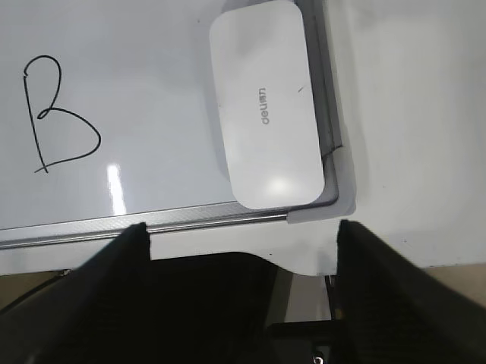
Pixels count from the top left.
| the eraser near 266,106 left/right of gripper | right |
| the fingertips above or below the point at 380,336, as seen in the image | above |
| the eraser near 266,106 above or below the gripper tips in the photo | above |
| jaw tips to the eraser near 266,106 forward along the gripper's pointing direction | 12.9 cm |
